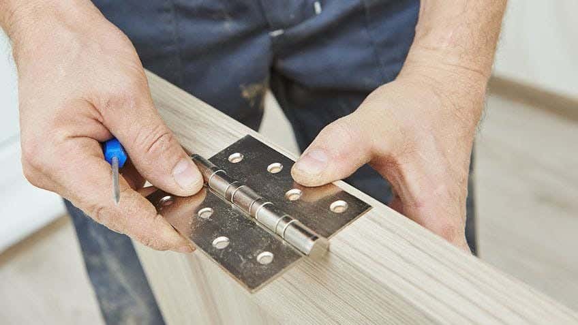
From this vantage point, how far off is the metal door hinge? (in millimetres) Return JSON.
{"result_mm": 493}

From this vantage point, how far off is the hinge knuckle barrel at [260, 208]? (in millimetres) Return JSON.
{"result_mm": 493}

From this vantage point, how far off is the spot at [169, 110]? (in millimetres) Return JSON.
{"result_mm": 583}

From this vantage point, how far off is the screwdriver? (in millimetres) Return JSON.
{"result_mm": 536}

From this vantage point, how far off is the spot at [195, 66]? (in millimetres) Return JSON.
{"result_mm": 734}

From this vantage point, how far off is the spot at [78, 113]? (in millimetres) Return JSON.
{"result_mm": 541}

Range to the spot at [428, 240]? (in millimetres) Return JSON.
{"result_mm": 470}

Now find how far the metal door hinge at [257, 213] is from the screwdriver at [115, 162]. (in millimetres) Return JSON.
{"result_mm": 96}

